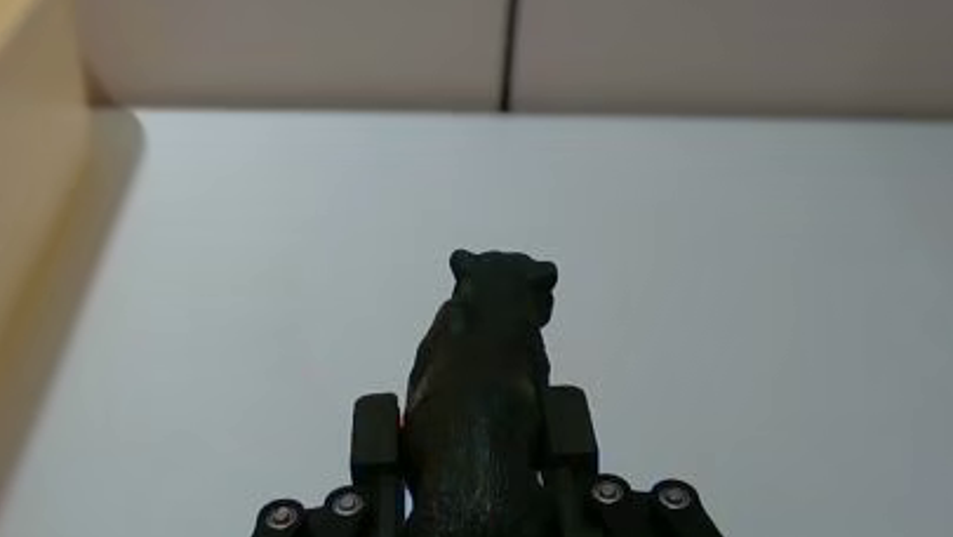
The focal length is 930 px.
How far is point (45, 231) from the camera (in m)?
0.290
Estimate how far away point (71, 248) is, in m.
0.299
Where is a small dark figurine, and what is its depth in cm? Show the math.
Position in the image: (481, 531)
Edge pixels: (404, 431), (541, 433)
Size in pixels = √((541 − 404)² + (433 − 431)²) = 137 px
Actual size ≈ 2.3 cm
Depth = focal length × actual size ÷ size in pixels = 930 × 2.3 ÷ 137 = 15.6 cm
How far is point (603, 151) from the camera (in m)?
0.356
